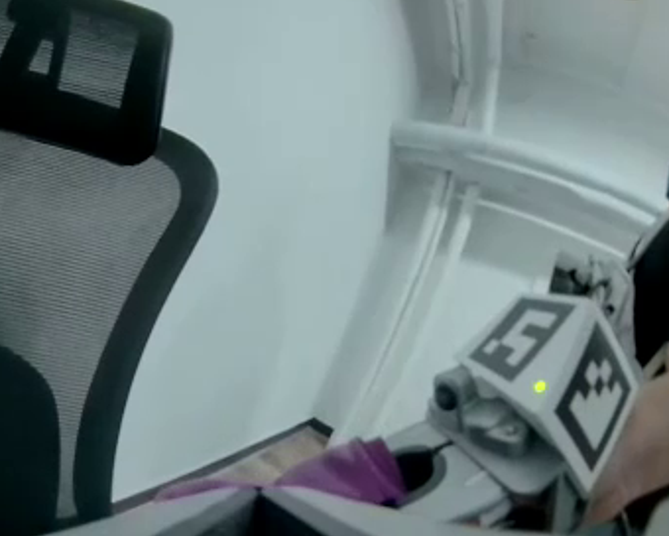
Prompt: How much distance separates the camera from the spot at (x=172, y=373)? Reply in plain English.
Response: Its depth is about 0.884 m.

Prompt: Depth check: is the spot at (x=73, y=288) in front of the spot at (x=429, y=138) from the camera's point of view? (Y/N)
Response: Y.

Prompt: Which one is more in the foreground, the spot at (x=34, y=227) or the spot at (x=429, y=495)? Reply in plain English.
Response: The spot at (x=429, y=495) is nearer the lens.

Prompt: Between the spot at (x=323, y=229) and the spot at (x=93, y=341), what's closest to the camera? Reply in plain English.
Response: The nearer one is the spot at (x=93, y=341).

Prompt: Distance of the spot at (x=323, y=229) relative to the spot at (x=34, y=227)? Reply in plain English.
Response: They're about 1.479 m apart.

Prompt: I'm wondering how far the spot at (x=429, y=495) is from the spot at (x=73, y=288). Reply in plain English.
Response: The distance is about 0.352 m.

